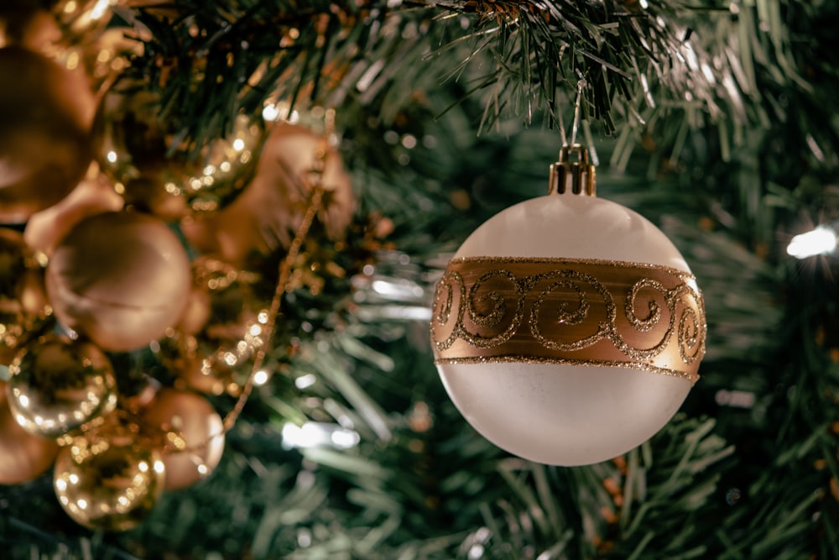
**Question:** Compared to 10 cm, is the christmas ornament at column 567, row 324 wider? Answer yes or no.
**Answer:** no

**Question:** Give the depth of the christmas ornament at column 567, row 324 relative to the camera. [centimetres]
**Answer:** 28

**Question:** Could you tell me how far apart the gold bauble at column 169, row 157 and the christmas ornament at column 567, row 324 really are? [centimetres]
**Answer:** 12

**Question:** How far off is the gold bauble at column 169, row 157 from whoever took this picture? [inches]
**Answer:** 14

